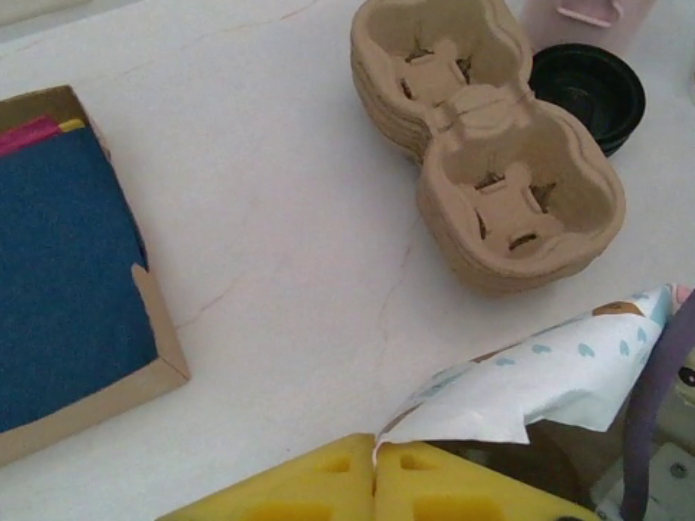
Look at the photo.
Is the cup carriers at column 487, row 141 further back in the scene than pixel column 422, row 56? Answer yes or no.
No.

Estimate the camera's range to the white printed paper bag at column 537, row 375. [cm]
9.3 centimeters.

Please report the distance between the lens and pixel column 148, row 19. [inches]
18.7 inches.

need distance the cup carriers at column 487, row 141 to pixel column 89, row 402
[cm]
26.8 centimeters.

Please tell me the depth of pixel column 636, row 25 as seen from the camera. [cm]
40.3 centimeters.

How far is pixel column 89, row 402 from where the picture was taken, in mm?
300 millimeters.

